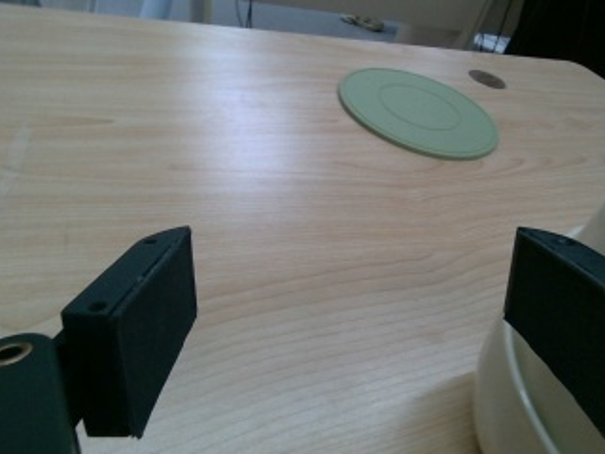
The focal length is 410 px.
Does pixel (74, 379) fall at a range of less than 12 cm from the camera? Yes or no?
Yes.
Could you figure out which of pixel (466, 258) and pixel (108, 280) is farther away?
Pixel (466, 258).
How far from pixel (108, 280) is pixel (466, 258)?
23 cm.
